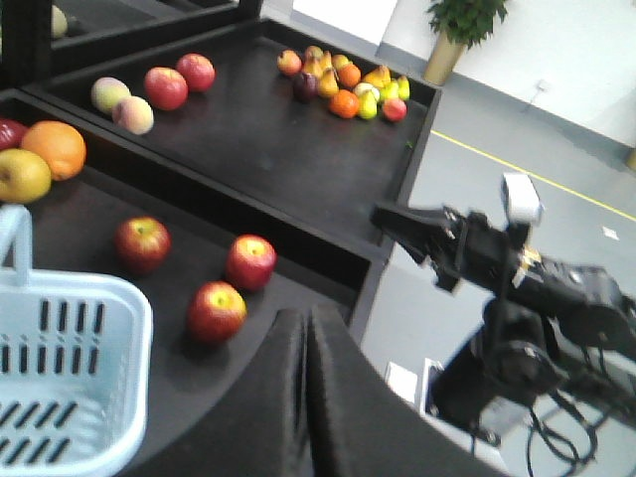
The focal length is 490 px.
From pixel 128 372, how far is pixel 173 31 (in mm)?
1223

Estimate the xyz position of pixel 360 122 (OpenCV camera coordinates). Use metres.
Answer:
(0.156, -0.289, 1.447)

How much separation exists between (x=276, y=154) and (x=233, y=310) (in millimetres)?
579

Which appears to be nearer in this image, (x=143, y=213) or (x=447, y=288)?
(x=447, y=288)

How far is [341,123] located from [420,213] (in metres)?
0.95

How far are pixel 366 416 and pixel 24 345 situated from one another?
0.52 metres

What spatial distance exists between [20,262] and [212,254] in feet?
1.22

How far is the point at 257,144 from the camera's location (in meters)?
1.14

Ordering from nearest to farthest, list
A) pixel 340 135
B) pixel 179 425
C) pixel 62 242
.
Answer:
pixel 179 425, pixel 62 242, pixel 340 135

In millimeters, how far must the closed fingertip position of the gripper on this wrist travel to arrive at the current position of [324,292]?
679

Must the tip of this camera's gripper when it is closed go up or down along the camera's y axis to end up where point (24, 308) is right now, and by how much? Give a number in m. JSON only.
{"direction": "down", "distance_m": 0.051}

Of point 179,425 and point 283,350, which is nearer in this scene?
point 283,350

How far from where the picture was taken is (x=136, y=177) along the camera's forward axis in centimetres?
84.3

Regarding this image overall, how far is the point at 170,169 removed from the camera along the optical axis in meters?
0.82

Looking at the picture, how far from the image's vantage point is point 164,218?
822mm

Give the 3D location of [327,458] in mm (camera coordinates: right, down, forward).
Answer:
(3, 33, 69)

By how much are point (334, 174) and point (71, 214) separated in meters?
0.57

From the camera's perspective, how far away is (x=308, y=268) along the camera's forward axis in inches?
32.60

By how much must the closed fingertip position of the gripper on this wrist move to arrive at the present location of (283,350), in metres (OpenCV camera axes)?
(-0.005, -0.006, -0.028)

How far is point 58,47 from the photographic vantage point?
1053 millimetres

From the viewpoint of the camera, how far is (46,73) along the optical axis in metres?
0.91

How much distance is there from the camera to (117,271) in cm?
69.3

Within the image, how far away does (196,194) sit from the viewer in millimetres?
826

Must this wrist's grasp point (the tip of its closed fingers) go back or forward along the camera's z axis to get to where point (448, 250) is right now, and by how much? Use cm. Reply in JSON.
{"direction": "forward", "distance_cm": 35.3}

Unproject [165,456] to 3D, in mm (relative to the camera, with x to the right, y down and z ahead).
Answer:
(-18, 29, 61)

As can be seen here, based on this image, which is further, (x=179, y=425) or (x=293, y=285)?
(x=293, y=285)

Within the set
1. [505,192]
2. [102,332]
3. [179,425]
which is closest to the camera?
[505,192]
